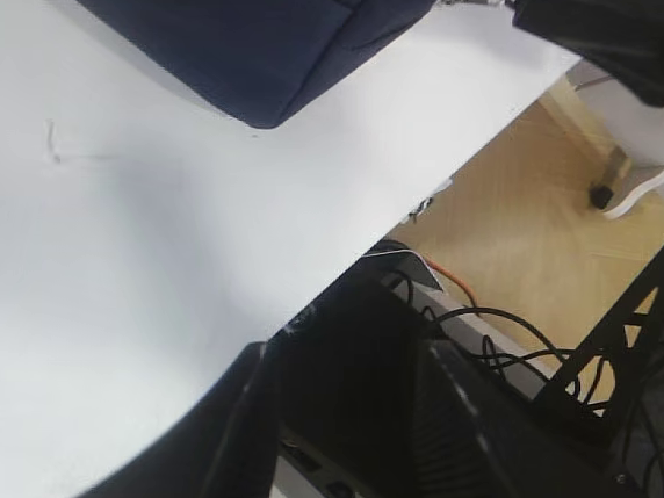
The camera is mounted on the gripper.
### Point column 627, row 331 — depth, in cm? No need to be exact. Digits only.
53

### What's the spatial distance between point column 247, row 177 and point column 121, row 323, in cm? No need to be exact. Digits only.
10

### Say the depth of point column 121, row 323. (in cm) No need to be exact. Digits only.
29

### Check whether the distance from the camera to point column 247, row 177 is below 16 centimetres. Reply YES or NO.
NO

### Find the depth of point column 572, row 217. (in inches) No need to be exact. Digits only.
54

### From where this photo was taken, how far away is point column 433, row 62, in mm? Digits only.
359

